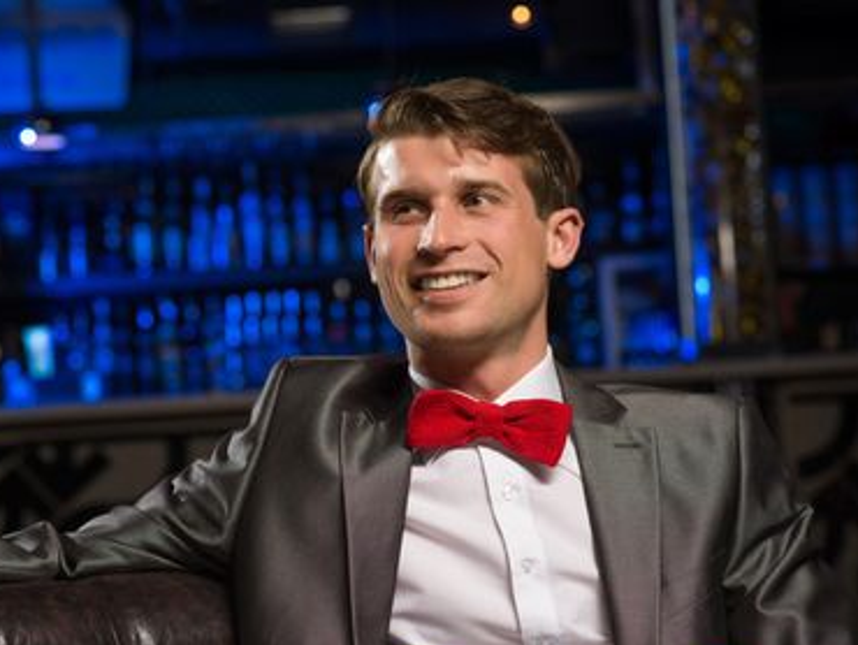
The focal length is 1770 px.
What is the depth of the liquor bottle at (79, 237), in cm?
730.9
